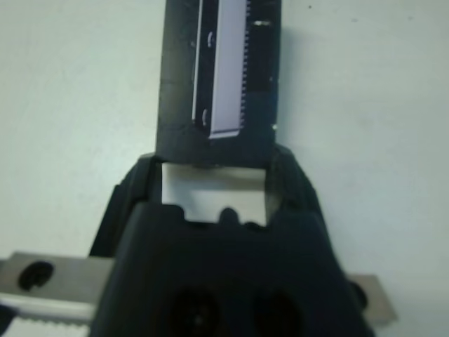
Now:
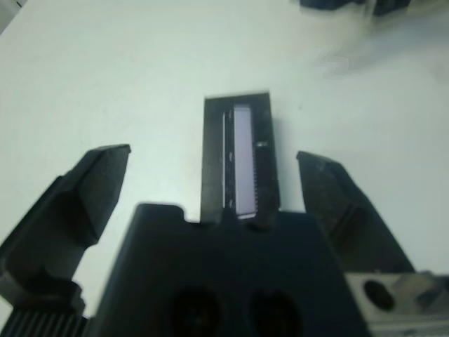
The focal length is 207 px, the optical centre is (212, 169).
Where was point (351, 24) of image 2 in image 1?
out of view
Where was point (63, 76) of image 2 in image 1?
out of view
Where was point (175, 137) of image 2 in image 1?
[140, 35]
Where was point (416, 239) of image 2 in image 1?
[437, 167]
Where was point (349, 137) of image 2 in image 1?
[368, 41]
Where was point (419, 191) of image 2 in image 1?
[446, 111]
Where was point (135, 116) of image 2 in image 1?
[90, 11]
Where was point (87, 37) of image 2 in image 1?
out of view
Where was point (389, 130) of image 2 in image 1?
[416, 38]
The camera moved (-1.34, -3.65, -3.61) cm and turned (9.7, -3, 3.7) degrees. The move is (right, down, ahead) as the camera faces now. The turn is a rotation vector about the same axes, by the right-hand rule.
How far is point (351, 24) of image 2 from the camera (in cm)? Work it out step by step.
Match in image 1: out of view, so can't triangulate
Estimated depth ≈ 21.7 cm
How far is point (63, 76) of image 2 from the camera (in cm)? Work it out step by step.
Match in image 1: out of view, so can't triangulate
Estimated depth ≈ 30.4 cm
